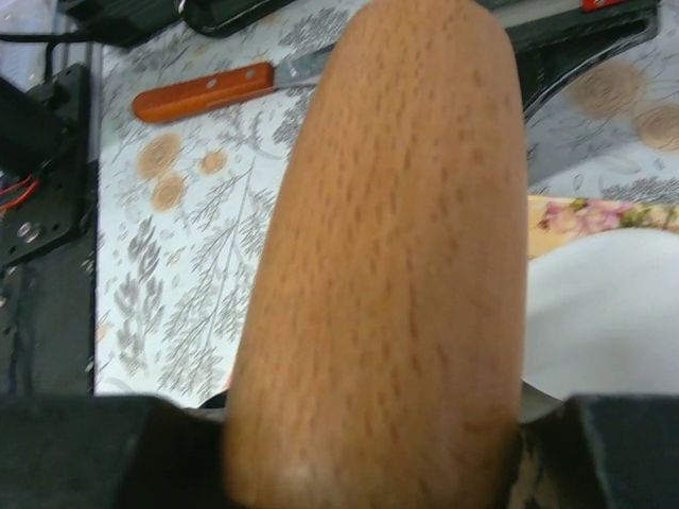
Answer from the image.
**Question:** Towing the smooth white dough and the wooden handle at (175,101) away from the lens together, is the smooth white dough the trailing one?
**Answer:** yes

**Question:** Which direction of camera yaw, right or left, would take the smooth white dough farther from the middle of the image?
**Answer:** left

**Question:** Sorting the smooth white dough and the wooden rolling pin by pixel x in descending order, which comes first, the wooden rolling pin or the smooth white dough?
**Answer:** the smooth white dough

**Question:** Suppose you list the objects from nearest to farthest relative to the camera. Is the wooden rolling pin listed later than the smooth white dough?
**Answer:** no

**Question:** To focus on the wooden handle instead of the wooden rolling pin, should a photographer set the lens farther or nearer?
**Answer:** farther

